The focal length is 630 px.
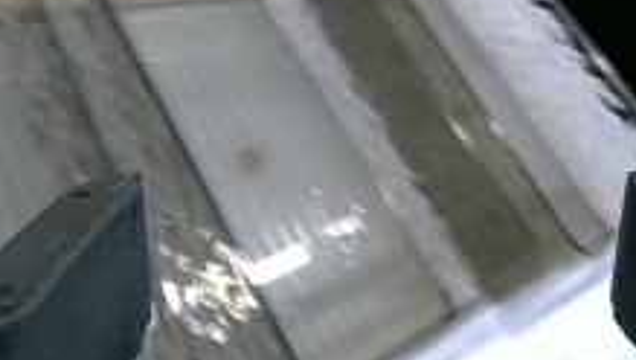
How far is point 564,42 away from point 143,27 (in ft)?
0.999

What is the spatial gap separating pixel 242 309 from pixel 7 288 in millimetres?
177

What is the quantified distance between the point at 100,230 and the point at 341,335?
254 millimetres

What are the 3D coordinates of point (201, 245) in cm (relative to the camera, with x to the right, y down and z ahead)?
(-4.6, 2.6, 25.5)

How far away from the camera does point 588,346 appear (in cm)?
39.9

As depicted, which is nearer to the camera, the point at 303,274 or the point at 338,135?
the point at 303,274

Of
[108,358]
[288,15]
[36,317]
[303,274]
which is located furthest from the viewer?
[288,15]

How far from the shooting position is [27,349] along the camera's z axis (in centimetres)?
6.6

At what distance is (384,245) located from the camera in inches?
14.44

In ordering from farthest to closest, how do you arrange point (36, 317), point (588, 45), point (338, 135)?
point (588, 45) > point (338, 135) > point (36, 317)

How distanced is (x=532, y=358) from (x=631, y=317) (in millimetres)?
303

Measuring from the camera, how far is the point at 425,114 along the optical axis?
1.141ft

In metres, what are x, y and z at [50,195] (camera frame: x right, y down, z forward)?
(-0.123, 0.007, 0.293)

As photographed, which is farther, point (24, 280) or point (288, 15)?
point (288, 15)

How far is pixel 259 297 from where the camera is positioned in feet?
0.758

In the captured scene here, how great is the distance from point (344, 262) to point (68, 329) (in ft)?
0.909

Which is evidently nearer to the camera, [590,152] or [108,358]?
[108,358]

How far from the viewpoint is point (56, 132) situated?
0.901 feet

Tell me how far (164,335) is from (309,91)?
21.8 centimetres

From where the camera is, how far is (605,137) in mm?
455

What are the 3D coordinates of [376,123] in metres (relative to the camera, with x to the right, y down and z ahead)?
(0.036, -0.035, 0.387)

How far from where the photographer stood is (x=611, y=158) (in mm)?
453

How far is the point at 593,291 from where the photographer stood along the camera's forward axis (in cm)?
42.8
